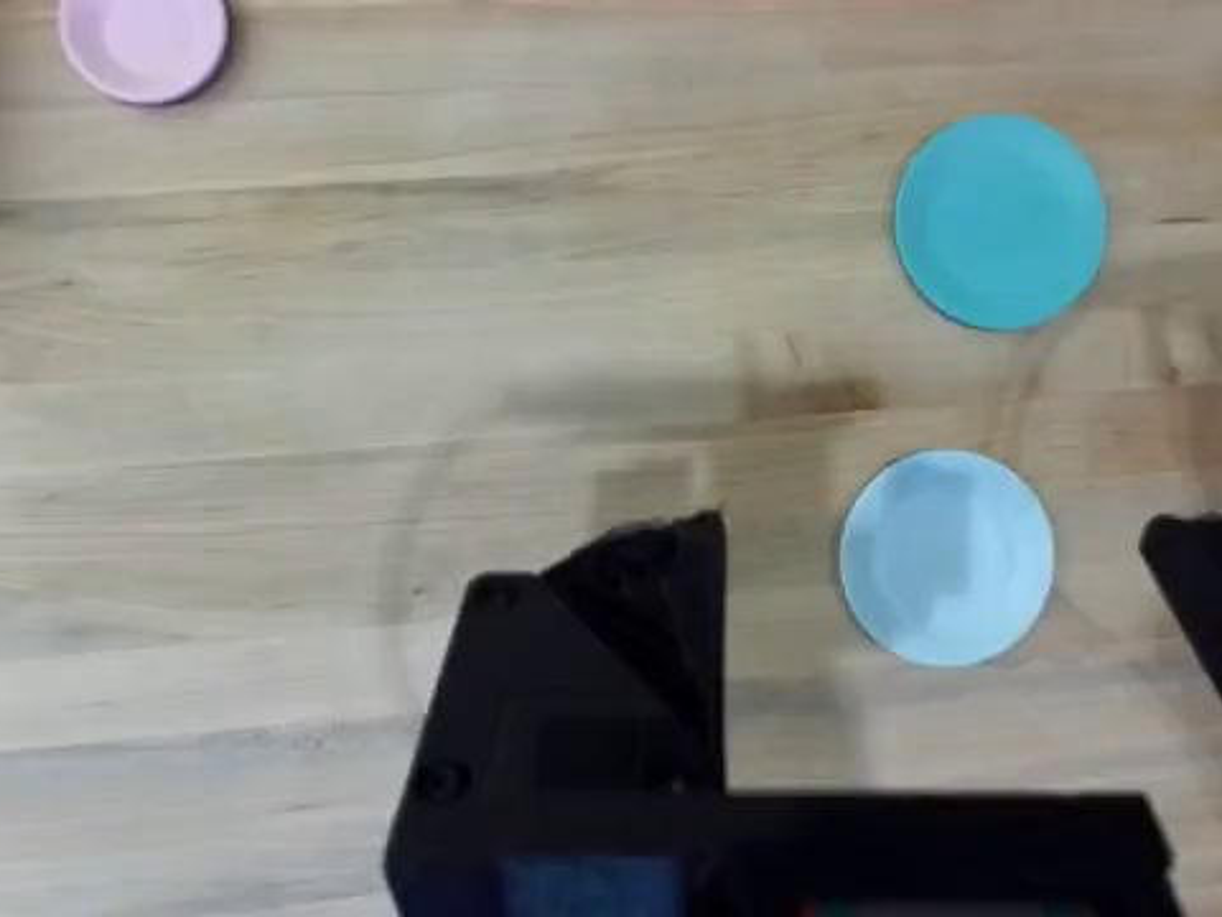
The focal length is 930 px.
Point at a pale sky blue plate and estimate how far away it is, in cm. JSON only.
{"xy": [943, 559], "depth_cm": 49.3}
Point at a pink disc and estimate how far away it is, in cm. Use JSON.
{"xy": [146, 42], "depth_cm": 47.0}
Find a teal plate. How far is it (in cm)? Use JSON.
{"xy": [1001, 217], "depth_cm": 49.7}
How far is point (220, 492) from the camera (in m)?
0.474
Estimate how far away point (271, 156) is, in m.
0.477
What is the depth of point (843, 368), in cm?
49.5
